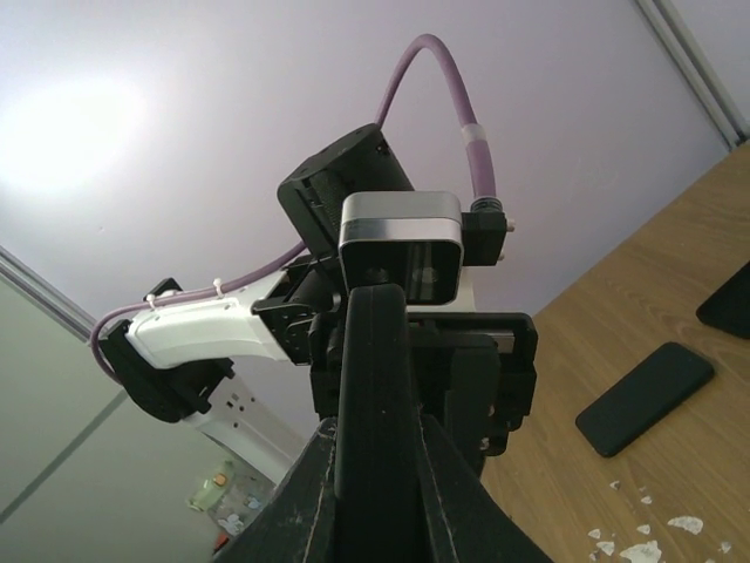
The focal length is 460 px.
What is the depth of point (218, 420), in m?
0.489
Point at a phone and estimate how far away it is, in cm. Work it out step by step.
Pixel: (673, 372)
Edges: (589, 439), (696, 354)
Size in the image = sqrt((696 - 589)**2 + (439 - 354)**2) = 137 px
Real size ~ 14.6 cm
Depth = focal length * real size / size in the image = 460 * 14.6 / 137 = 49.0 cm
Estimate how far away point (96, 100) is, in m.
0.697
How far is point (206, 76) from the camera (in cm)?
69.4
